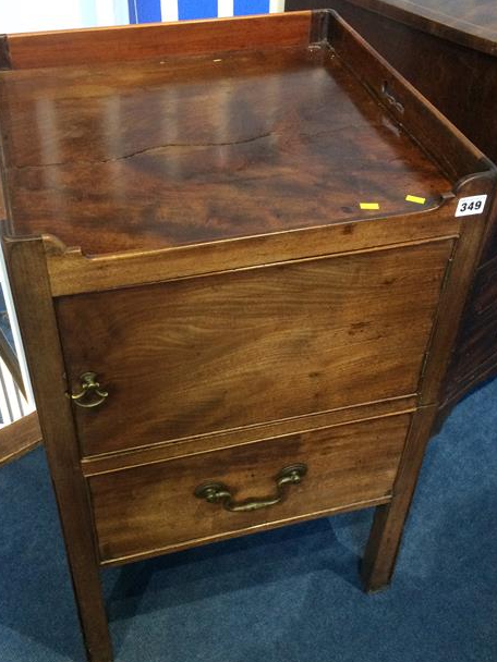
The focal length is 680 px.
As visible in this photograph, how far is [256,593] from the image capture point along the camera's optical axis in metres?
1.17

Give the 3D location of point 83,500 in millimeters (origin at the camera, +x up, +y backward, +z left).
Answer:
(-205, -816, 199)

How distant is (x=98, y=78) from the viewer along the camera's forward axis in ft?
3.07

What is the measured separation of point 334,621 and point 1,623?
21.7 inches

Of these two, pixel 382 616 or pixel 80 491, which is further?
pixel 382 616

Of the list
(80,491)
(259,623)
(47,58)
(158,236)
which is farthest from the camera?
(259,623)

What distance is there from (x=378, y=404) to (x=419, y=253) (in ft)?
0.74

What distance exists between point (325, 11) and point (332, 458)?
2.17 ft

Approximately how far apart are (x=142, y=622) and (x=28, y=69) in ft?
2.90

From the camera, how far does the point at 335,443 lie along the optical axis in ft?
2.92

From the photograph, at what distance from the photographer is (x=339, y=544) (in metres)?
1.25

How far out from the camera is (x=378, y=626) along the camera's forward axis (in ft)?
3.72

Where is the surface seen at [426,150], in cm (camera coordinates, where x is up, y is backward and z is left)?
(21, -78, -20)

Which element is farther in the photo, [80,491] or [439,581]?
[439,581]

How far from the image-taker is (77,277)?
0.62 metres

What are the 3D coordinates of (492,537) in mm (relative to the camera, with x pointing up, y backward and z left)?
(-385, -1272, -453)

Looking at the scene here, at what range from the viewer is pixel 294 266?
692 millimetres

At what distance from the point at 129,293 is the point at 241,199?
157 mm

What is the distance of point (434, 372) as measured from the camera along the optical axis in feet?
2.79

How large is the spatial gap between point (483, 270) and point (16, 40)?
82cm

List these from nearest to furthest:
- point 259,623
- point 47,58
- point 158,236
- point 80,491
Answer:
1. point 158,236
2. point 80,491
3. point 47,58
4. point 259,623

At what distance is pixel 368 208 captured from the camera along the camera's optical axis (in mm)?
696

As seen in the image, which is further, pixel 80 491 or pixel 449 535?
pixel 449 535
